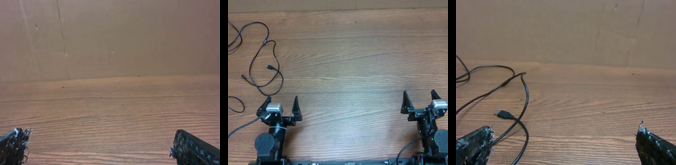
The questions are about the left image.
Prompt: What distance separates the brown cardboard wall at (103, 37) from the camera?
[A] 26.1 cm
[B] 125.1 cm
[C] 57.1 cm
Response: [C]

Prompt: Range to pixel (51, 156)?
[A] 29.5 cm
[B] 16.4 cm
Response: [A]

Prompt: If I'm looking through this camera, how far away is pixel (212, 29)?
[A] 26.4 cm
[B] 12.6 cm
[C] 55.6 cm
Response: [C]

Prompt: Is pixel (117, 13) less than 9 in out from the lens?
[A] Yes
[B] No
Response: [B]

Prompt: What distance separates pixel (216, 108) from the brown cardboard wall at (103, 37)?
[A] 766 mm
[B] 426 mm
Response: [B]

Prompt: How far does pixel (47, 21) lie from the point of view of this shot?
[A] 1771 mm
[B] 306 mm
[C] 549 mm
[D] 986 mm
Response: [C]

